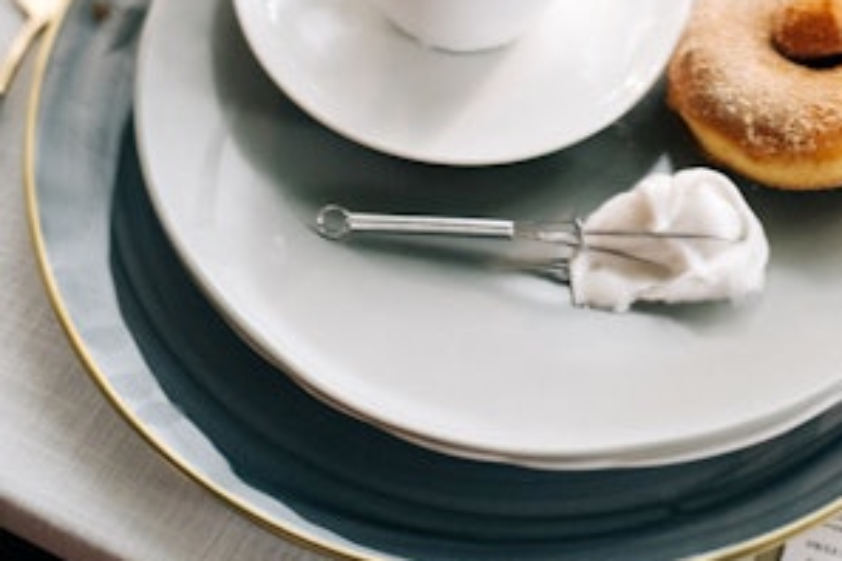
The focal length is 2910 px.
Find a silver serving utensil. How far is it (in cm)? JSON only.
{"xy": [503, 230], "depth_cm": 88.9}
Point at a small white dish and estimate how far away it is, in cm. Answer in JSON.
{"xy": [486, 86], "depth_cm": 91.5}
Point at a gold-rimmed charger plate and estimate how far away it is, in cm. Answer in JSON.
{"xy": [378, 466], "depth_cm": 84.7}
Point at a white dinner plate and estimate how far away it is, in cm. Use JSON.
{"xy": [520, 318], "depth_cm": 87.5}
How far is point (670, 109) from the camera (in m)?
0.93
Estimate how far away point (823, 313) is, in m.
0.87
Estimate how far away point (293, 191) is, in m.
0.90
